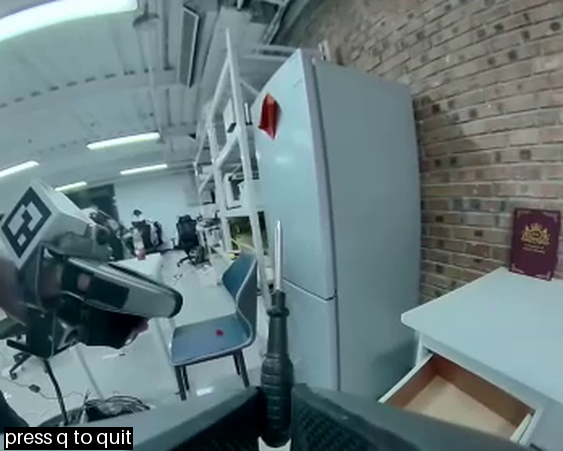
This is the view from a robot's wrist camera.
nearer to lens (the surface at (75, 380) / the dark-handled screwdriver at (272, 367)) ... the dark-handled screwdriver at (272, 367)
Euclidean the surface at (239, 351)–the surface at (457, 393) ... 877 millimetres
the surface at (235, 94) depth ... 1205 millimetres
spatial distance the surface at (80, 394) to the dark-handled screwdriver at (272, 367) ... 2004 millimetres
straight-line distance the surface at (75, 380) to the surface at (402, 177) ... 2456 millimetres
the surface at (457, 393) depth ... 465 millimetres
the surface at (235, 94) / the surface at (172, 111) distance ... 3377 millimetres
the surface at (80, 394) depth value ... 1115 millimetres
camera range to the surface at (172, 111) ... 3873 millimetres
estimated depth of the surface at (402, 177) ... 955 millimetres
